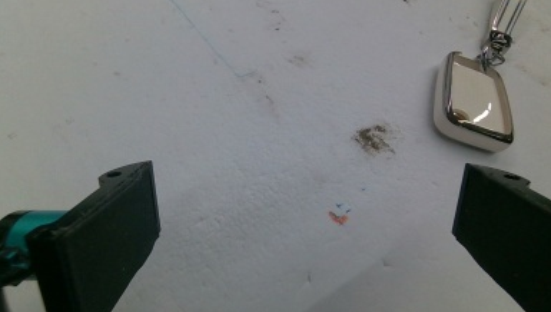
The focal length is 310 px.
- Does the spot at [142, 50] appear closer to the camera than the spot at [365, 199] in this picture?
Options: No | Yes
- No
- How far away from the viewer does the spot at [364, 146] sit?
Options: 3.3 inches | 6.8 inches
- 6.8 inches
- For this image, determine the depth of the spot at [22, 158].
Options: 9.4 inches | 6.0 inches
- 6.0 inches
